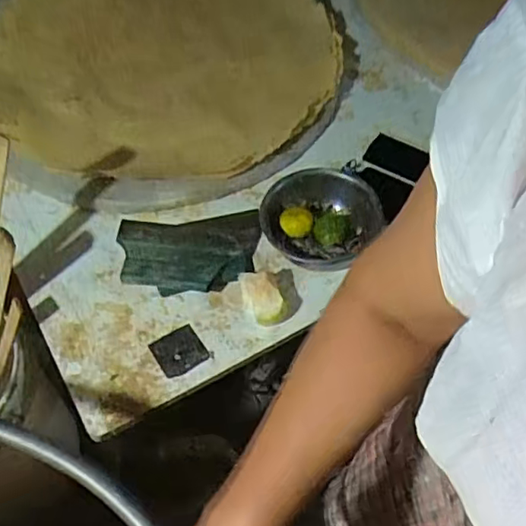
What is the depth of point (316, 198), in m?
0.81
